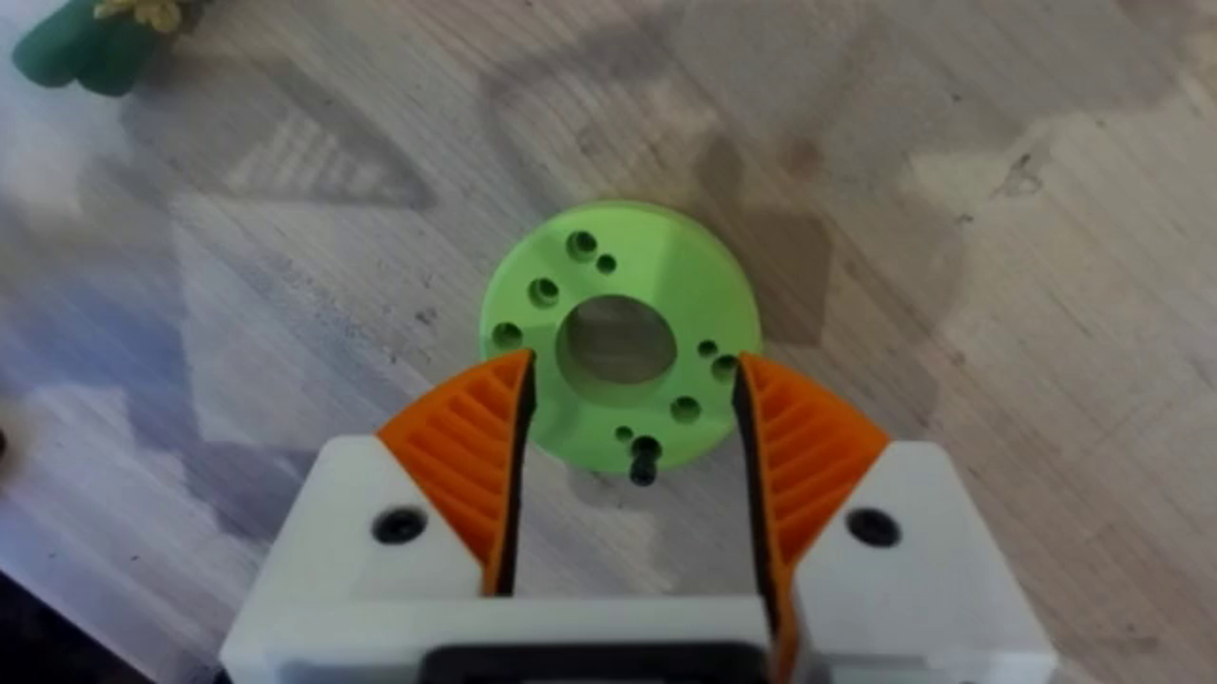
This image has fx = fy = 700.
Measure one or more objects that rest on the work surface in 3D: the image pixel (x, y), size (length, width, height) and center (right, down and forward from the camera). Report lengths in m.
- green plastic object: [656, 255]; [0.089, 0.083, 0.020]; [0.006, -0.002, 0.227] m

